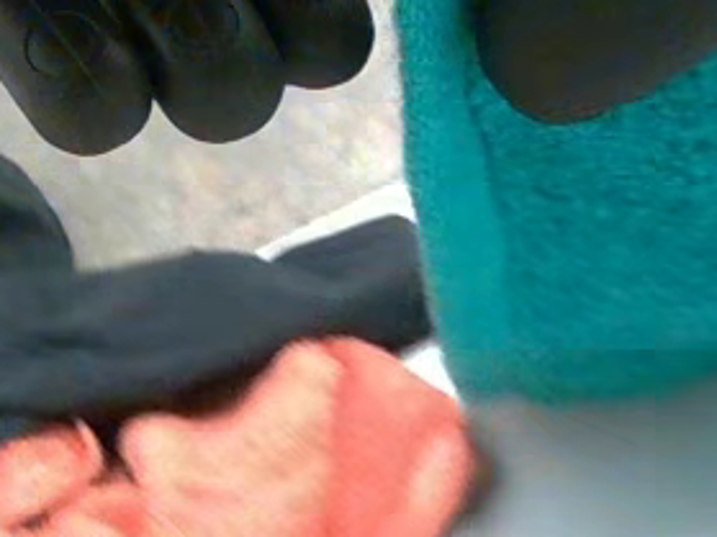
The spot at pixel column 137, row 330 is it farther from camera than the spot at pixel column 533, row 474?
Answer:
Yes
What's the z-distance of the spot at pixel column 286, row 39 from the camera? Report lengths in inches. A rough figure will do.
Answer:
5 inches
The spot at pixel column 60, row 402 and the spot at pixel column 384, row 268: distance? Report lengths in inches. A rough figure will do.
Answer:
5 inches
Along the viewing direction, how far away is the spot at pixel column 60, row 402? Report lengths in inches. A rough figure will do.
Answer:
13 inches
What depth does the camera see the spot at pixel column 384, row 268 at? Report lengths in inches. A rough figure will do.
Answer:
15 inches
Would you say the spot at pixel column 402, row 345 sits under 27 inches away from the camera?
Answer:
Yes
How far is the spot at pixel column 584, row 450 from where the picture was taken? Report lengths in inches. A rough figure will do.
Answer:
11 inches
